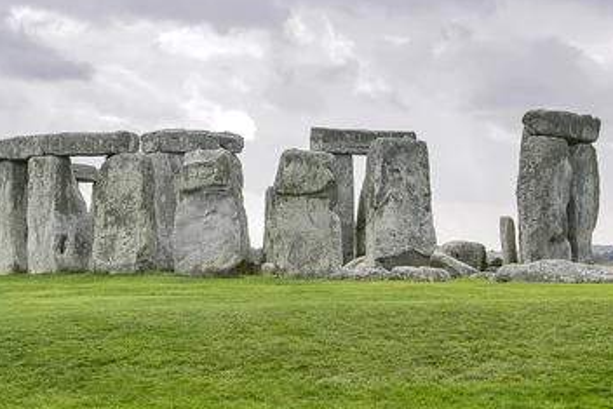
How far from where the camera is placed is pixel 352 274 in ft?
100

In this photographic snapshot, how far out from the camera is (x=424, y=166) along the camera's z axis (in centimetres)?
3408

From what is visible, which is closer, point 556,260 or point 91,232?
point 556,260

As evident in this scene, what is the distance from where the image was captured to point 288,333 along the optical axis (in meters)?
20.2

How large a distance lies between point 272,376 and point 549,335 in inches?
156

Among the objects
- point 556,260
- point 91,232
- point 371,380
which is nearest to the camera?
point 371,380

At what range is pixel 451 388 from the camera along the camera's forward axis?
17828 mm

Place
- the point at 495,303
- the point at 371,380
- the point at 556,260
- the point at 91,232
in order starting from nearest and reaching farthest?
the point at 371,380, the point at 495,303, the point at 556,260, the point at 91,232

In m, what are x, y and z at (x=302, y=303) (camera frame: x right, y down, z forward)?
(-0.07, 1.56, 22.31)

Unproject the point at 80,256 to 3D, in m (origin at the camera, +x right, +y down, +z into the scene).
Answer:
(-5.72, 1.32, 36.33)

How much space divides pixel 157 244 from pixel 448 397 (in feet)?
61.0

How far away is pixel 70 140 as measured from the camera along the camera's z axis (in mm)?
35684

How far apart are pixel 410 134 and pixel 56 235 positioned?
34.8 ft

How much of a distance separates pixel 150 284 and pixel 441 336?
34.6ft

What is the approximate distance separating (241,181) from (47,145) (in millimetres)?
6607

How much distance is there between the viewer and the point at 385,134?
39552 millimetres

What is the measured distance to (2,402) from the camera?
18437mm

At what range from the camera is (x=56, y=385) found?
1885 centimetres

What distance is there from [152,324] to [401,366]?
14.1 ft

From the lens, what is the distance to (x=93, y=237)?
35798 millimetres

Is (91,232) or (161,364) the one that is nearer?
(161,364)

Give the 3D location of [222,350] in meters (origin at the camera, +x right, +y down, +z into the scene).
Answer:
(-1.16, 2.01, 19.61)
